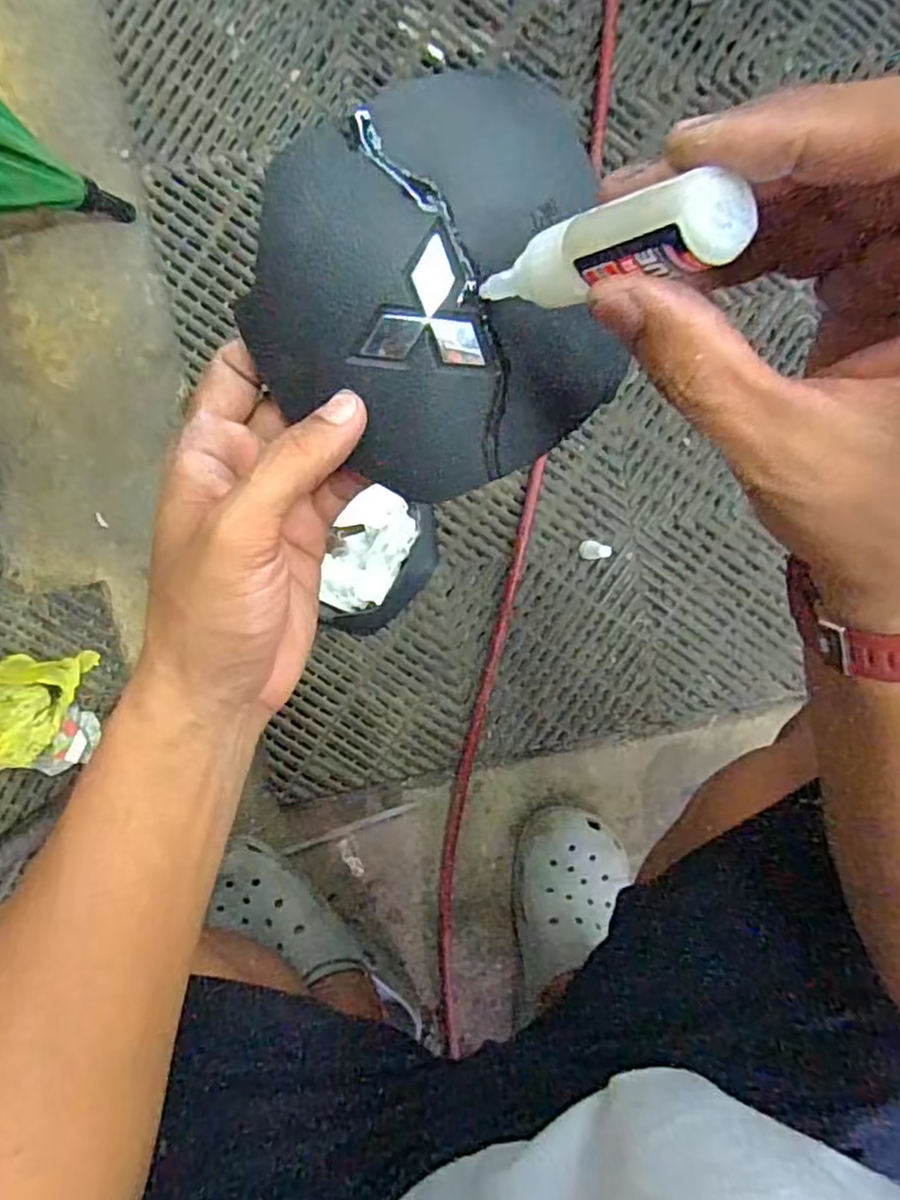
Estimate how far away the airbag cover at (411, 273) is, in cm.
24.7
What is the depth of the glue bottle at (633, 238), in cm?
17.3
